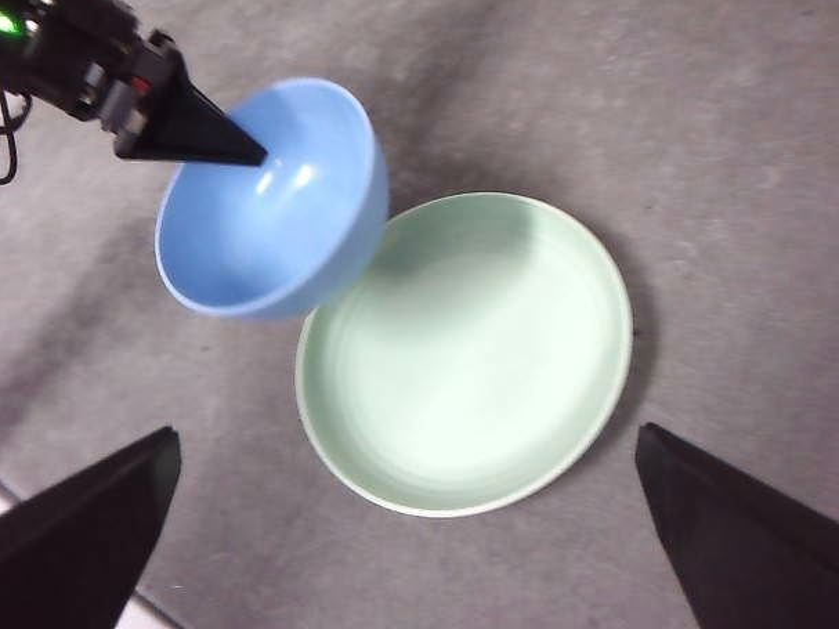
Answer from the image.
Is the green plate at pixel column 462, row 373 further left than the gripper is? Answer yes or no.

No

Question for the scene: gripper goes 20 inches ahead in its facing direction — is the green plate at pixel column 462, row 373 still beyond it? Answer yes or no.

No

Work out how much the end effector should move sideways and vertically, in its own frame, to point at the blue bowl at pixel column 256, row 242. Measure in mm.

Left: 97 millimeters, down: 40 millimeters

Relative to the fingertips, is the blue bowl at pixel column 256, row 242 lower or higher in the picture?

Higher

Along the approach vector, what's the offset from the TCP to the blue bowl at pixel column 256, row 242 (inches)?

10.9 inches

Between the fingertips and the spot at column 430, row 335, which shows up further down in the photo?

The fingertips

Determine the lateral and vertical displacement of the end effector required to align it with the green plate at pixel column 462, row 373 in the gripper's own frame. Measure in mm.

Right: 32 millimeters, down: 107 millimeters

